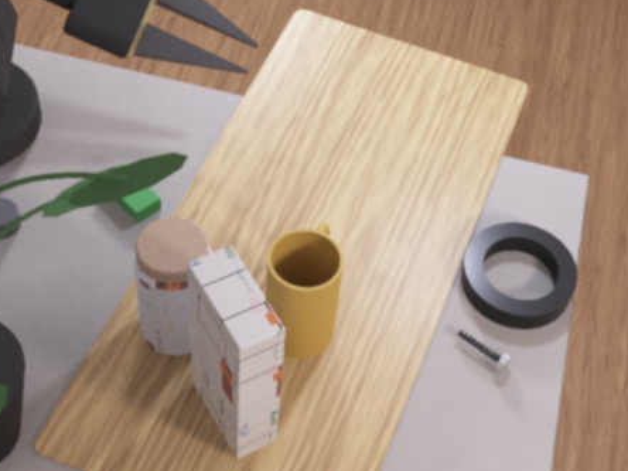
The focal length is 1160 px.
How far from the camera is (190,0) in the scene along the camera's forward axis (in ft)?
3.772

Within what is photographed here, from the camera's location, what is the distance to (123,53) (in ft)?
3.694

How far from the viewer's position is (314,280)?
108.3 centimetres

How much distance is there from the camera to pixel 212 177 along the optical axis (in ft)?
3.939

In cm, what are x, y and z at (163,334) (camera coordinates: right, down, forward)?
(-13.3, 8.8, 103.9)

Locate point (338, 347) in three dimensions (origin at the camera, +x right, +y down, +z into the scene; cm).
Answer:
(2.3, 10.4, 108.8)

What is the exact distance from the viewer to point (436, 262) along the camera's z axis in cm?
115.4

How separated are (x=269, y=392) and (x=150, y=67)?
134.4 cm

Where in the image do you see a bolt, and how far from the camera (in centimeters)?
[487,351], 108.2 centimeters

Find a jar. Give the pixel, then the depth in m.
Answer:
[166, 282], 0.976 m

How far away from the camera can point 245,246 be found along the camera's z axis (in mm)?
1151

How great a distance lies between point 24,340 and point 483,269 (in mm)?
434

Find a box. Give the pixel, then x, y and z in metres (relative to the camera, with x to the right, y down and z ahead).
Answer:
[235, 350], at (-0.059, 0.086, 0.879)

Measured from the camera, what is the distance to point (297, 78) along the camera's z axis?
1293 millimetres

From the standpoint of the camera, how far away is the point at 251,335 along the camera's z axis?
0.874 metres
